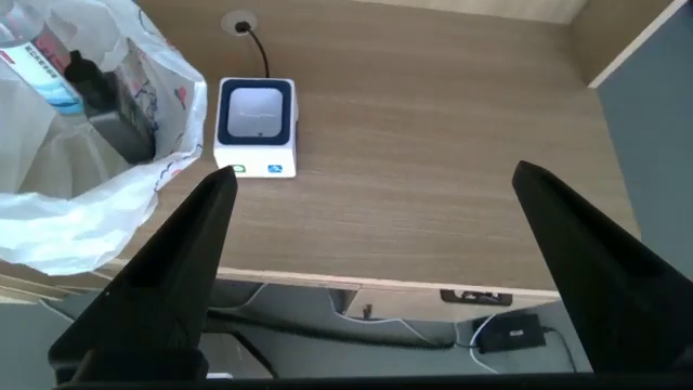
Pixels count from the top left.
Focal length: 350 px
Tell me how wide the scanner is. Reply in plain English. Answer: Looks like 10 cm.
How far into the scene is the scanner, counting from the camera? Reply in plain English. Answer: I'd say 43 cm.
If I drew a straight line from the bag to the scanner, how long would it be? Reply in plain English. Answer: Looks like 19 cm.
